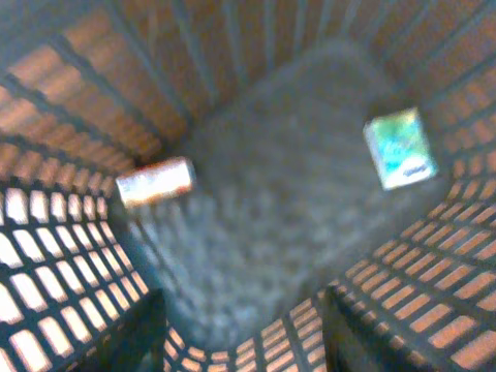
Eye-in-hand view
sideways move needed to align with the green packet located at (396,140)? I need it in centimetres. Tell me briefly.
Probably 17.1 centimeters to the right.
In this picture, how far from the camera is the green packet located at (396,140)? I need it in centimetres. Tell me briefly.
Approximately 38.4 centimeters.
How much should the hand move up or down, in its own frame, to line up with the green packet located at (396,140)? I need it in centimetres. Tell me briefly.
The gripper should go 4.9 centimeters down.
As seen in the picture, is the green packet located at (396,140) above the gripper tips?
Yes.
